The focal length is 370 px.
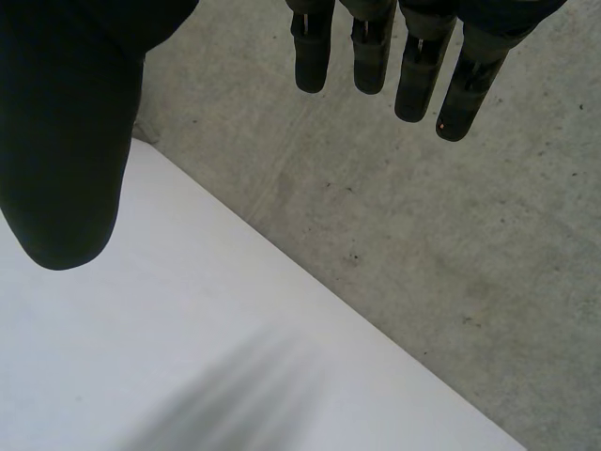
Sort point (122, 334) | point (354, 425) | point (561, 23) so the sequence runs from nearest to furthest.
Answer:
1. point (122, 334)
2. point (354, 425)
3. point (561, 23)

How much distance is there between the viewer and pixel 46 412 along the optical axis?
0.783 ft

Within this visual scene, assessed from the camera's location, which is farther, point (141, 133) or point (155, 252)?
point (141, 133)

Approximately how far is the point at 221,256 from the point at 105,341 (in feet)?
0.800

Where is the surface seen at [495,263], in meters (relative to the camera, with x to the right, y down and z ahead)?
(0.302, 0.063, 0.561)

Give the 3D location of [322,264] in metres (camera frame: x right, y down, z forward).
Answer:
(0.046, 0.076, 0.671)

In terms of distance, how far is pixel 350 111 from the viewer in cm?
62.9

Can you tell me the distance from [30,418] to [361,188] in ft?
1.707

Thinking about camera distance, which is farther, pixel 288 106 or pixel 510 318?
pixel 288 106

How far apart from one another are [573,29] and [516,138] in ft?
0.510

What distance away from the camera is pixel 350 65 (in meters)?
0.622

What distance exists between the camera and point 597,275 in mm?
513

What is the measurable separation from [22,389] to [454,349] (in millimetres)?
569

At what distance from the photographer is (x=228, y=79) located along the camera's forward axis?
714mm

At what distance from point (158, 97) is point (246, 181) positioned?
0.921 feet

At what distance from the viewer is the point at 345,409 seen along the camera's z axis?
1.326 feet

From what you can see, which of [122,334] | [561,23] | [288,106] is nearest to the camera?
[122,334]

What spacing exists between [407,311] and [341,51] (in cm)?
45.3

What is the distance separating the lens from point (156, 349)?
0.329 meters

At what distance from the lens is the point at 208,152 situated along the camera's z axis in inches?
29.42

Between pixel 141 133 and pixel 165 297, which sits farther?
pixel 141 133

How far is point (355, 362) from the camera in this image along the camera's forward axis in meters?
0.502

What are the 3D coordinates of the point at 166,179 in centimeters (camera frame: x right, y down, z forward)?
(-23.9, -7.8, 67.7)
